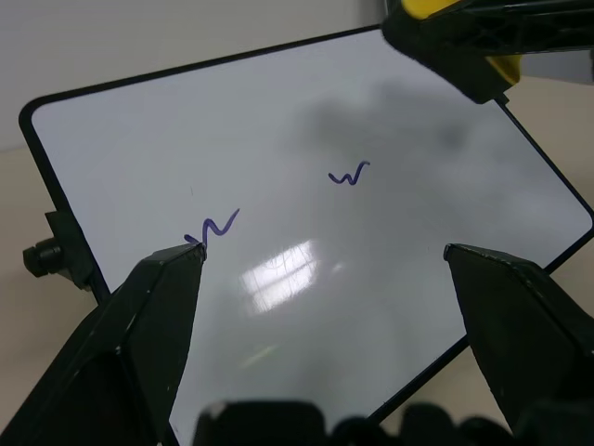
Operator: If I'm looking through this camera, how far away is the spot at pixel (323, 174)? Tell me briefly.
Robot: It's 7.9 in away.
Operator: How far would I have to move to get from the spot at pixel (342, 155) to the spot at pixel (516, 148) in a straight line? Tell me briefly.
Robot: Roughly 5.3 in in a straight line.
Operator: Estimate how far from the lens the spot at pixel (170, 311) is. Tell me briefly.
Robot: Roughly 3.0 in.
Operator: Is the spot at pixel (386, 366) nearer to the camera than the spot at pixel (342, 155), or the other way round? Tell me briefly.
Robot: the spot at pixel (386, 366)
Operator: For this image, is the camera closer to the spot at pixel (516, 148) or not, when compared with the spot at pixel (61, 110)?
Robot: No.
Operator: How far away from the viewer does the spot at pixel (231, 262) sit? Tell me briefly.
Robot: Depth: 6.5 in.
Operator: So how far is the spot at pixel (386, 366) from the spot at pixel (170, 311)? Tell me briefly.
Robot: I'd say 4.6 in.
